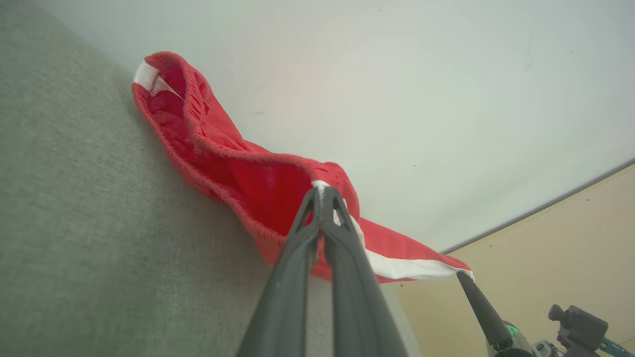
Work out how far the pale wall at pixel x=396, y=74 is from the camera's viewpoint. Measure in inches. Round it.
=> 16
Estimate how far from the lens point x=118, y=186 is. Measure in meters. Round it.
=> 0.12
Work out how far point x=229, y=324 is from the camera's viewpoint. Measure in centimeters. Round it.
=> 14
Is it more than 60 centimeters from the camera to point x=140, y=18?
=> no
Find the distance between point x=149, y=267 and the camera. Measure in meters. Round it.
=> 0.12
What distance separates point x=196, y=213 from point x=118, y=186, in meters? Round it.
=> 0.05
